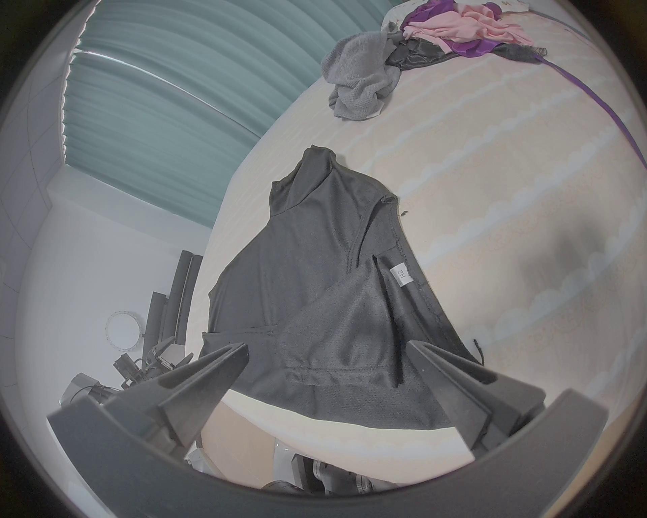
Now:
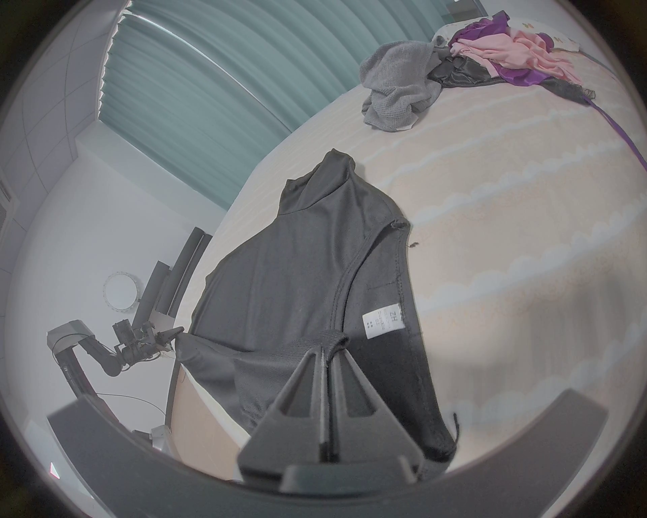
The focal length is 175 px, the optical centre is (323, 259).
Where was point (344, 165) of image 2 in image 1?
[325, 158]
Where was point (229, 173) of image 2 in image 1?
[205, 189]
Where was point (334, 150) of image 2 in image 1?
[313, 146]
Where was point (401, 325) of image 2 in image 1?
[410, 279]
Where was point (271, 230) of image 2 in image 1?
[267, 232]
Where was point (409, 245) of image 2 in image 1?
[400, 214]
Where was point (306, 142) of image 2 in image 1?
[279, 144]
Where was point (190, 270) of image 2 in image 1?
[187, 294]
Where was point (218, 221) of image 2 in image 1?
[205, 238]
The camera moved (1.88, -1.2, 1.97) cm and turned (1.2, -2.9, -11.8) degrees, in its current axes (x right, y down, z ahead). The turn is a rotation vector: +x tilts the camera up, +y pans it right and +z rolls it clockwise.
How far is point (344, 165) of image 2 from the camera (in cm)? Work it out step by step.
Same point in image 1: (325, 158)
Lens distortion: too large to triangulate
Depth ≈ 23.7 cm
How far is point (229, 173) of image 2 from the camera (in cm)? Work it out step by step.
Same point in image 1: (205, 189)
Lens distortion: too large to triangulate
Depth ≈ 189.3 cm
